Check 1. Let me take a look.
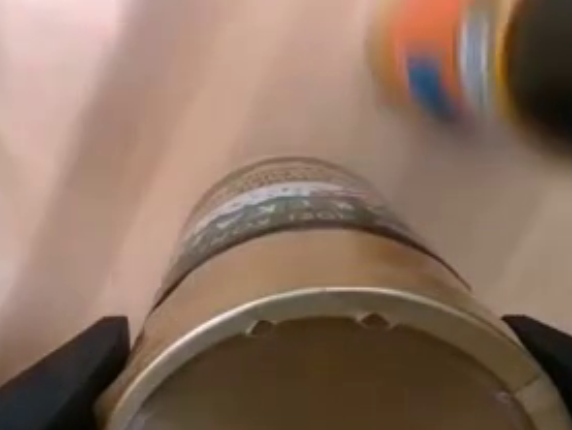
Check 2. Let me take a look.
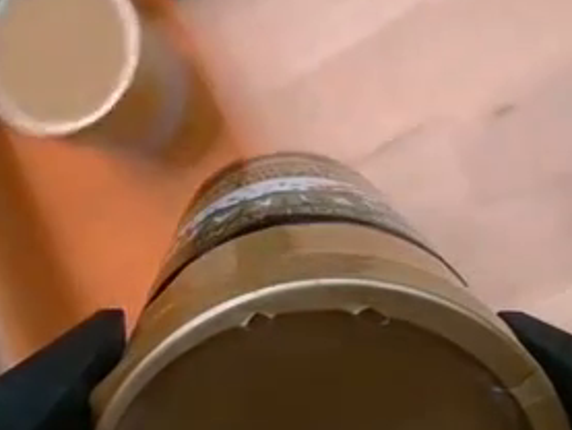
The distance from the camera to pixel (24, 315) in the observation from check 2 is 0.29 m.
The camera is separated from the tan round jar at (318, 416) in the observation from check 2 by 0.08 m.
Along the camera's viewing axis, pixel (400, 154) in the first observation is 0.21 m out.
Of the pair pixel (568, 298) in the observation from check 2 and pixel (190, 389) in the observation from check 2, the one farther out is pixel (568, 298) in the observation from check 2.
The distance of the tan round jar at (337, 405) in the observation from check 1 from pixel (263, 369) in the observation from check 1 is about 0.01 m.
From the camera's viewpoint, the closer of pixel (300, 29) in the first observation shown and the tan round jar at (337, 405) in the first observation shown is the tan round jar at (337, 405) in the first observation shown.
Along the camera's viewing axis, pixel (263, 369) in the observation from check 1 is 0.07 m out.
